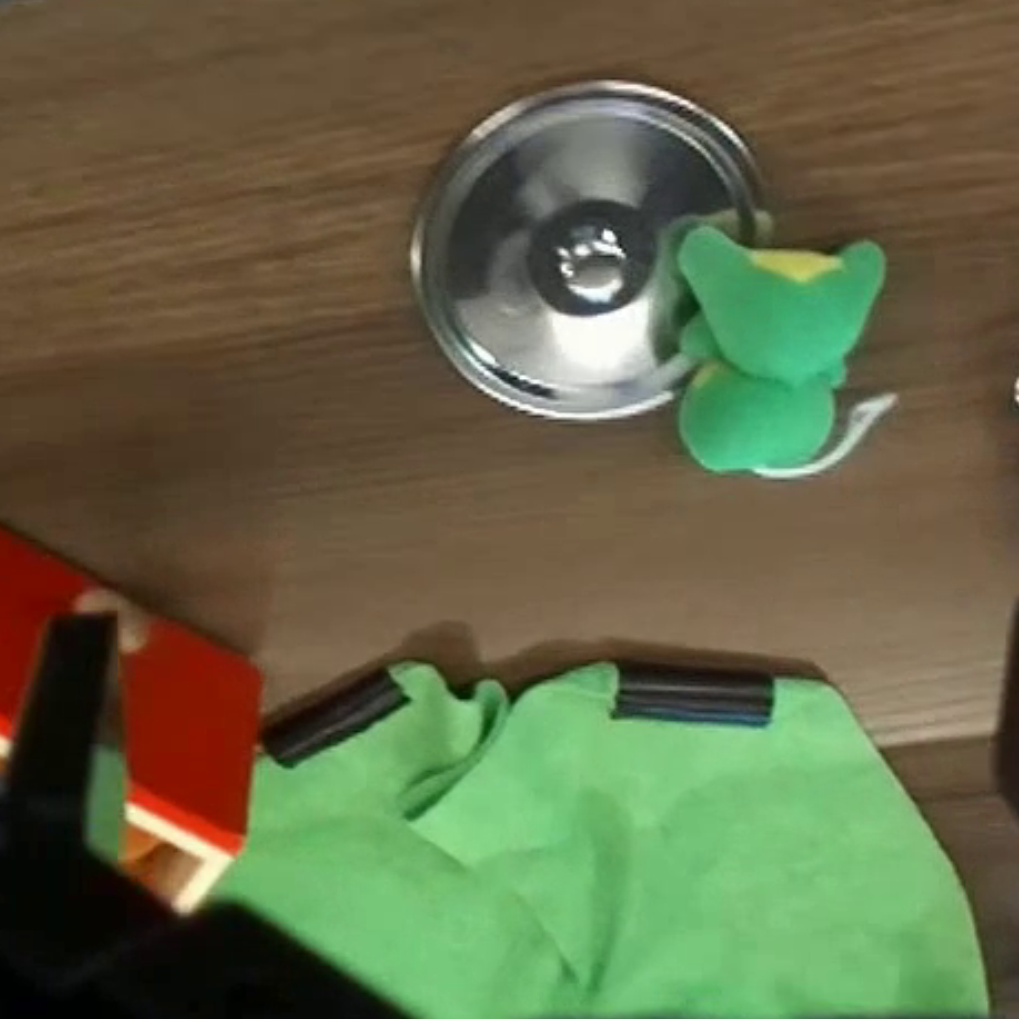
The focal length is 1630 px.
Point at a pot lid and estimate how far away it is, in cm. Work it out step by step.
Location: (529, 251)
Endpoints: (494, 398), (660, 86)
Size in pixels = sqrt((660 - 494)**2 + (398 - 86)**2) = 353 px
Real size ~ 10.0 cm
Distance from the camera = focal length * real size / size in pixels = 1630 * 10.0 / 353 = 46.2 cm
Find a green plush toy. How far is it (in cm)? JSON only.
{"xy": [773, 340], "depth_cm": 43.8}
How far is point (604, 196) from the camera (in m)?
0.456
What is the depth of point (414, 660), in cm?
53.1
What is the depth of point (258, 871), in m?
0.555
